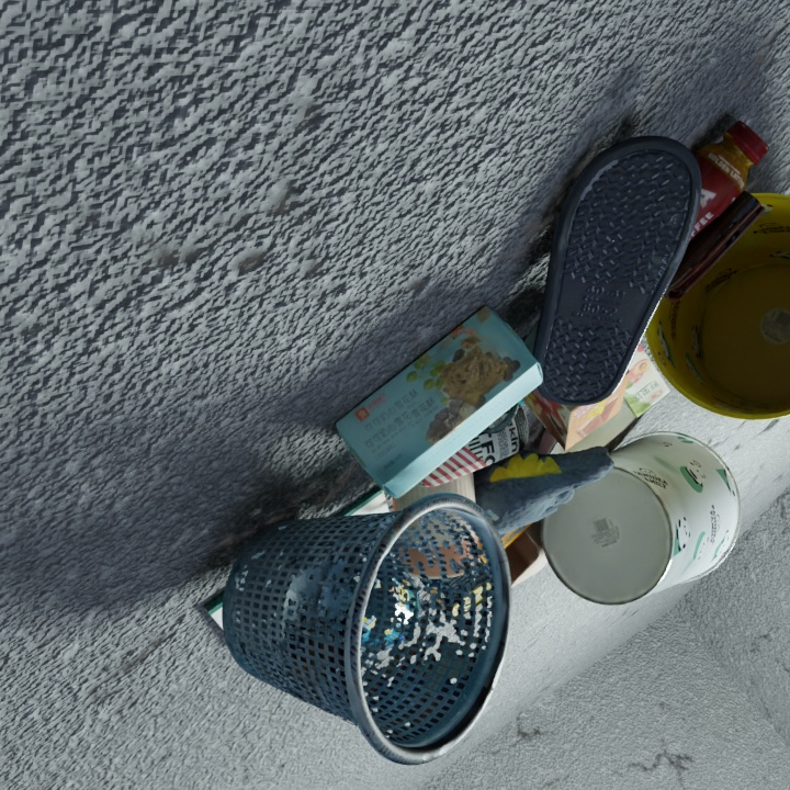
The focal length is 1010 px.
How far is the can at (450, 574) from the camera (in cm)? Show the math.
Edges: (394, 584), (496, 584)
True size ≈ 12.2 cm
Size in pixels = 496 - 394 = 102 px
Depth = focal length × true size / size in pixels = 1010 × 12.2 / 102 = 120.8 cm
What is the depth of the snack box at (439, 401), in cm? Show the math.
Edges: (361, 466), (519, 338)
True size ≈ 17.9 cm
Size in pixels = √((519 - 361)² + (466 - 338)²) = 203 px
Depth = focal length × true size / size in pixels = 1010 × 17.9 / 203 = 89.1 cm
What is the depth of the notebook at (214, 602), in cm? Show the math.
Edges: (207, 619), (385, 492)
True size ≈ 23.1 cm
Size in pixels = √((385 - 207)² + (619 - 492)²) = 219 px
Depth = focal length × true size / size in pixels = 1010 × 23.1 / 219 = 106.5 cm
